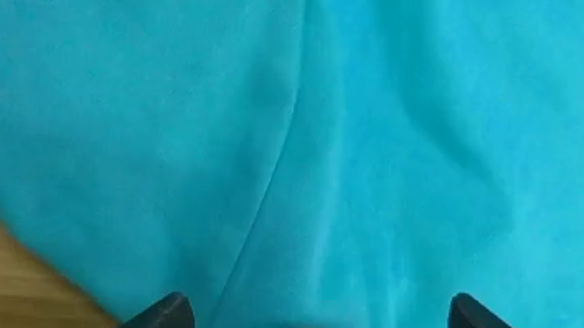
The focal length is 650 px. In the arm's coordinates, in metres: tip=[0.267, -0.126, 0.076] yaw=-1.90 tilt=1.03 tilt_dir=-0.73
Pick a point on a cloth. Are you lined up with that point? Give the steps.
Cloth: pixel (315, 79)
Spot straight below the gripper: (221, 295)
Gap right in the image ≈ 0.032 m
Gap up in the image ≈ 0.071 m
Image right, in the arm's axes = (cos(yaw), sin(yaw)) = (cos(-1.90), sin(-1.90)) = (-0.323, -0.946)
Image up, in the arm's axes = (-sin(yaw), cos(yaw)) = (0.946, -0.323)
Move = gap right × image right + gap up × image up = 0.032 × (-0.323, -0.946) + 0.071 × (0.946, -0.323) = (0.057, -0.053) m
New position = tip + move = (0.267, -0.126) + (0.057, -0.053) = (0.324, -0.179) m
Length of the move = √(0.057² + (-0.053)²) = 0.078 m
Lined up (within 0.02 m)? 0.078 ≥ 0.02, so no
